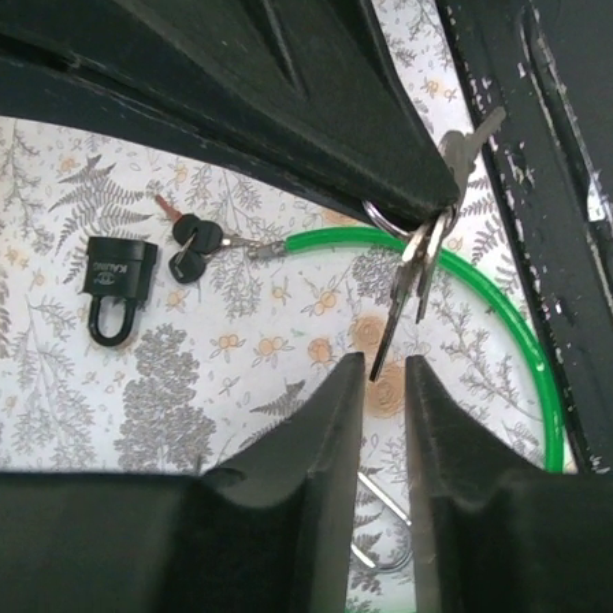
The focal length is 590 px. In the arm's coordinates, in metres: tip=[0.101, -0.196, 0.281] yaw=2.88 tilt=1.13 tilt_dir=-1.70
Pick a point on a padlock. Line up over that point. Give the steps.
Padlock: at (122, 257)
Going straight down, the gripper lands at: (499, 409)
Offset right in the picture ~ -0.289 m
Offset up in the picture ~ 0.120 m
Picture right, in the arm's axes = (cos(yaw), sin(yaw)) = (cos(2.88), sin(2.88)) = (-0.966, 0.259)
Picture up, in the arm's axes = (-sin(yaw), cos(yaw)) = (-0.259, -0.966)
Move = offset right * picture right + offset up * picture up = -0.289 * (-0.966, 0.259) + 0.120 * (-0.259, -0.966) = (0.248, -0.191) m
Target = tip + move = (0.101, -0.196) + (0.248, -0.191) = (0.349, -0.387) m
Distance to move = sqrt(0.248**2 + (-0.191)**2) = 0.313 m
Lined up before moving (within 0.02 m)? 0.313 >= 0.02, so no
